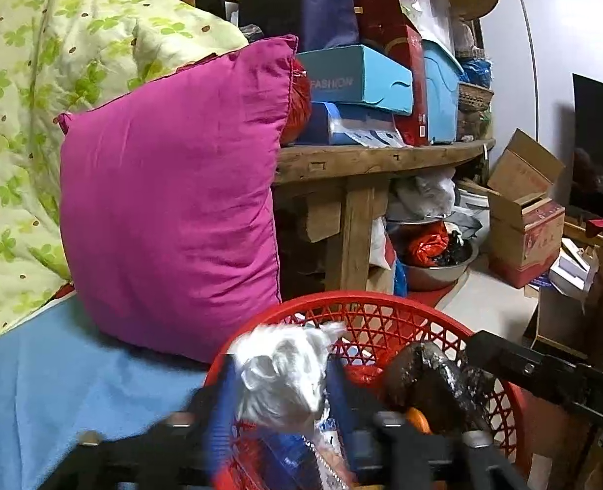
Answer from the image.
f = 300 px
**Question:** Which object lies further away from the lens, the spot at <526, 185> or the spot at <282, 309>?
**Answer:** Farther: the spot at <526, 185>

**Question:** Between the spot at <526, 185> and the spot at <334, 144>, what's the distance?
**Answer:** Roughly 1.521 m.

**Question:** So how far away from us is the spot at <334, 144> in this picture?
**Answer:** It's about 0.497 m away.

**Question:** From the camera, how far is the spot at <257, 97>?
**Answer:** I'd estimate 0.244 m.

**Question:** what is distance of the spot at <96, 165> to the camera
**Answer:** Depth: 0.285 m.

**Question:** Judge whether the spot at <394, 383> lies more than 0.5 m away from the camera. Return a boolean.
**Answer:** False

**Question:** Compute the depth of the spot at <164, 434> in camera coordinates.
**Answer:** It's 0.066 m away.

